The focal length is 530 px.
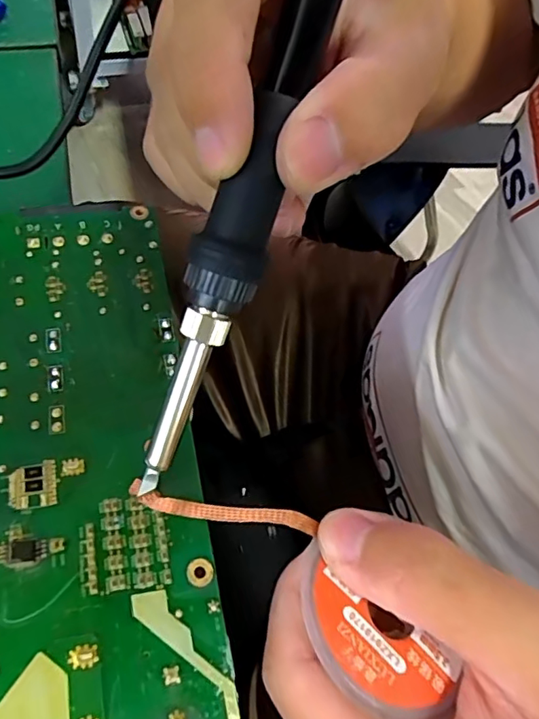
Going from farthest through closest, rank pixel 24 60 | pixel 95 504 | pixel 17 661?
pixel 24 60 → pixel 95 504 → pixel 17 661

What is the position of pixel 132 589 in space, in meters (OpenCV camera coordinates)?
(-0.040, 0.065, 0.146)

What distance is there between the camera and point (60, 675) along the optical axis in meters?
0.13

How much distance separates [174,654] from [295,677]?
0.03 meters

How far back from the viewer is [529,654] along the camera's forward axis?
13.3cm

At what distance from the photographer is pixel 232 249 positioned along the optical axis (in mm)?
132

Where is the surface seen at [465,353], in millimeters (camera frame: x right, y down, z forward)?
(102, -4, 302)

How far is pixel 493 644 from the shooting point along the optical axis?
135 mm

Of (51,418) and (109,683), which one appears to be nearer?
(109,683)

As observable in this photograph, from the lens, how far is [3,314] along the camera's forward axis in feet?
0.58

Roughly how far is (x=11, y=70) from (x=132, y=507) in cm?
27.0

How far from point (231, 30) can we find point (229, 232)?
4.4cm

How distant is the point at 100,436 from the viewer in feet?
0.54

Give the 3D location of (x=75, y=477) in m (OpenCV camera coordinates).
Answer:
(-0.061, 0.036, 0.157)

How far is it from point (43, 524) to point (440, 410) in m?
0.22

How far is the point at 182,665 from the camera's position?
0.14 m

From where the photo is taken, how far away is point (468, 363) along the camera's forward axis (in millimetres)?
299

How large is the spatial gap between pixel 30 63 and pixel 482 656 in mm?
347

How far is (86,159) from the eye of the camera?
1.33m

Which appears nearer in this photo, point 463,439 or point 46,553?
point 46,553

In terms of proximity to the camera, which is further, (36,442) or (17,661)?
(36,442)

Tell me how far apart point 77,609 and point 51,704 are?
0.02 meters

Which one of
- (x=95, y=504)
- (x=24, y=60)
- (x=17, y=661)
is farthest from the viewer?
(x=24, y=60)
